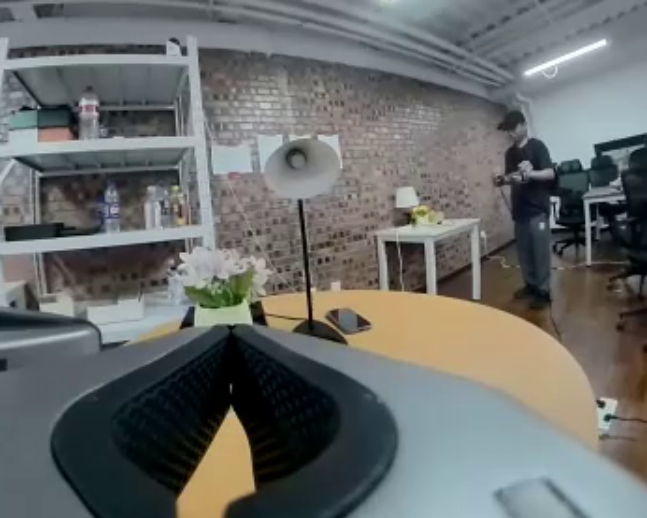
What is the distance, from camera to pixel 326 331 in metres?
0.701

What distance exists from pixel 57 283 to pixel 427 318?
1861mm

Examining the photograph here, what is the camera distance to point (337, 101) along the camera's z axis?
224.2 centimetres

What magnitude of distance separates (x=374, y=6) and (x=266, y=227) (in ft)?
7.910

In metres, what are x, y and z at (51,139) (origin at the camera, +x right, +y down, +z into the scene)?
(-1.083, -0.440, 0.711)

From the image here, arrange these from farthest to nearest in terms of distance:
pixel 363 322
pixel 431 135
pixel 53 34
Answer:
pixel 431 135 > pixel 53 34 > pixel 363 322

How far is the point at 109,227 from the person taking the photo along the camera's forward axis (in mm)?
961

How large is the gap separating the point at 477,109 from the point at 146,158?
4398 mm

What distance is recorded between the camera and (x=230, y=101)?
1704 millimetres

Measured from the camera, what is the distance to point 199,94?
1037 millimetres

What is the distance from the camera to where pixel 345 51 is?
7.416ft

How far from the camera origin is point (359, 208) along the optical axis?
96.62 inches

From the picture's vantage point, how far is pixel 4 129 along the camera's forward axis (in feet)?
2.758

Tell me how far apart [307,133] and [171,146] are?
1.320 m

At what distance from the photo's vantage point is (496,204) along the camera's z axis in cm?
401.1

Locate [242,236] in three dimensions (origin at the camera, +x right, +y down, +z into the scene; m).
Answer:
(-0.548, -0.143, 1.877)

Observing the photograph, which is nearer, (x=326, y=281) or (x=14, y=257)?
(x=14, y=257)

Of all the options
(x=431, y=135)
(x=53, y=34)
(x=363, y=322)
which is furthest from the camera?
(x=431, y=135)

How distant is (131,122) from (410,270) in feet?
8.915

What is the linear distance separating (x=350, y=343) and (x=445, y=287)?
274.0cm

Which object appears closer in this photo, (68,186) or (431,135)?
(68,186)

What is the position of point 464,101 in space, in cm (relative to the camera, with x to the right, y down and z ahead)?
(207.1, -199.8, 350.9)
